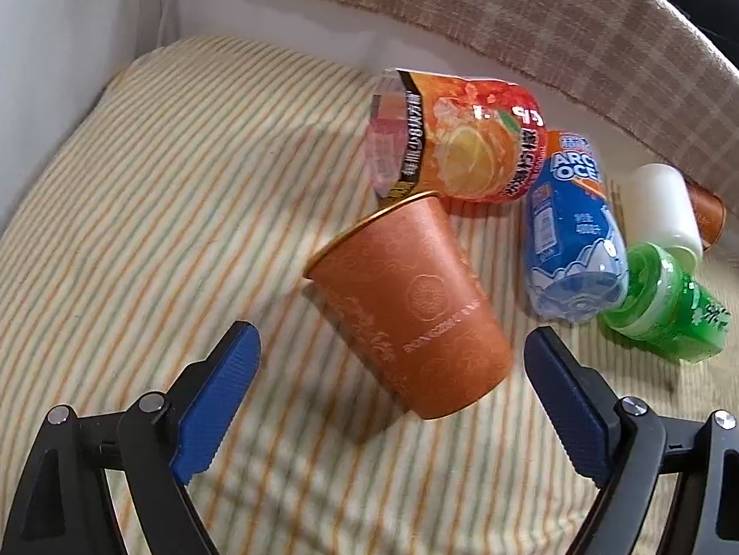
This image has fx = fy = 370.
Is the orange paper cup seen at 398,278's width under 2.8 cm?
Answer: nope
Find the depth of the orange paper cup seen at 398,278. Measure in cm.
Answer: Depth: 13.4 cm.
